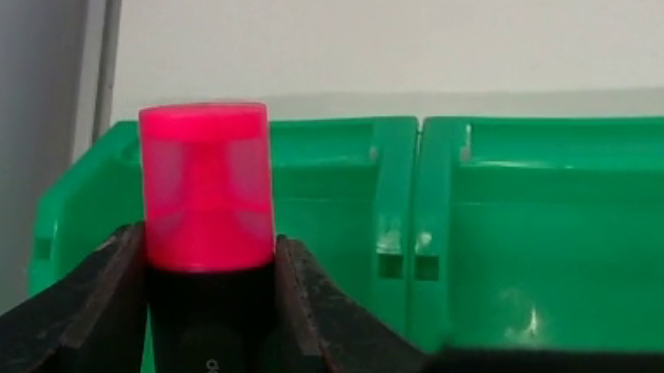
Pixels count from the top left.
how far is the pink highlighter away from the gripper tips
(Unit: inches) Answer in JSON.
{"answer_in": 0.7}
